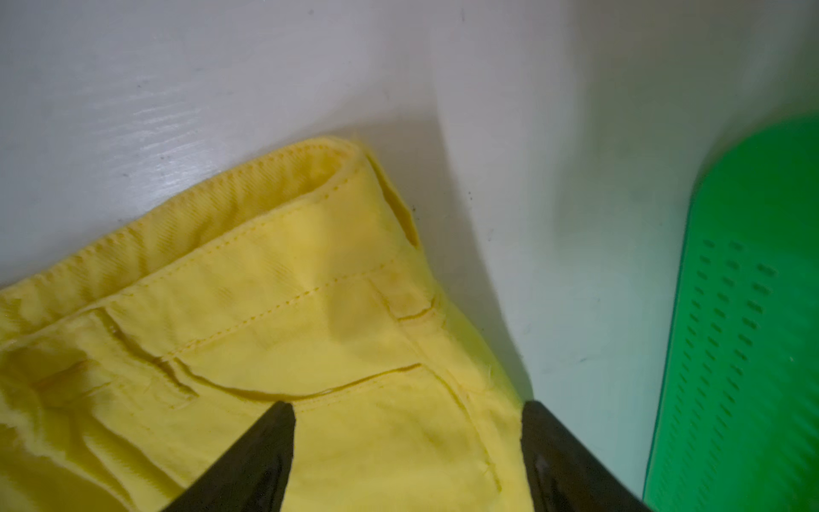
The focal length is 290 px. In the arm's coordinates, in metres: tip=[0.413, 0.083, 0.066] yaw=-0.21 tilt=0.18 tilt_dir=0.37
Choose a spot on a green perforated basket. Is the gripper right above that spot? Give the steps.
Green perforated basket: at (735, 449)
Where the gripper would land: (393, 346)
Offset right in the image ~ 0.151 m
Offset up in the image ~ -0.042 m
Image right, in the arm's axes = (cos(yaw), sin(yaw)) = (cos(-0.21), sin(-0.21)) = (0.978, -0.208)
Image up, in the arm's axes = (-sin(yaw), cos(yaw)) = (0.208, 0.978)
Move = offset right * image right + offset up * image up = 0.151 * (0.978, -0.208) + (-0.042) * (0.208, 0.978) = (0.139, -0.072) m
Target = tip + move = (0.413, 0.083) + (0.139, -0.072) = (0.552, 0.011) m
Distance to move = sqrt(0.139**2 + (-0.072)**2) = 0.157 m
Lined up (within 0.02 m)? 0.157 >= 0.02, so no
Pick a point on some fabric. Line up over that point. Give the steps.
Fabric: at (265, 294)
Where the gripper would land: (393, 346)
Offset right in the image ~ -0.049 m
Offset up in the image ~ 0.028 m
Image right, in the arm's axes = (cos(yaw), sin(yaw)) = (cos(-0.21), sin(-0.21)) = (0.978, -0.208)
Image up, in the arm's axes = (-sin(yaw), cos(yaw)) = (0.208, 0.978)
Move = offset right * image right + offset up * image up = -0.049 * (0.978, -0.208) + 0.028 * (0.208, 0.978) = (-0.042, 0.038) m
Target = tip + move = (0.413, 0.083) + (-0.042, 0.038) = (0.371, 0.121) m
Distance to move = sqrt((-0.042)**2 + 0.038**2) = 0.057 m
Already lined up (within 0.02 m)? 0.057 >= 0.02, so no
